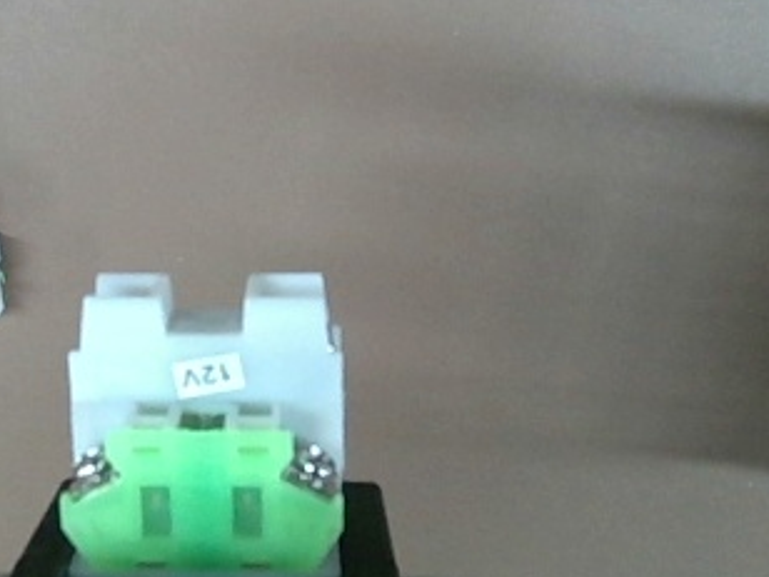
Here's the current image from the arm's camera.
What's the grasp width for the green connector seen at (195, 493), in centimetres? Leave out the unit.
2
